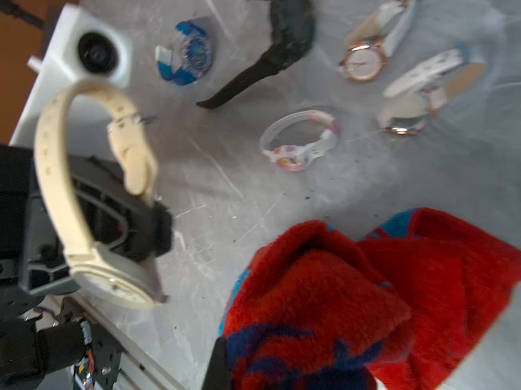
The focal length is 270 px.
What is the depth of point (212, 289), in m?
0.306
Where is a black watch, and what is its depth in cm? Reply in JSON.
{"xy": [293, 22], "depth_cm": 22.7}
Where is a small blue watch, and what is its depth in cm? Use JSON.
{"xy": [194, 46], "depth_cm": 31.2}
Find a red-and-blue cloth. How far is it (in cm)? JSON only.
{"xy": [407, 279], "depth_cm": 18.0}
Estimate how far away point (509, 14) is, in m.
0.177
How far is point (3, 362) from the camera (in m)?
0.340
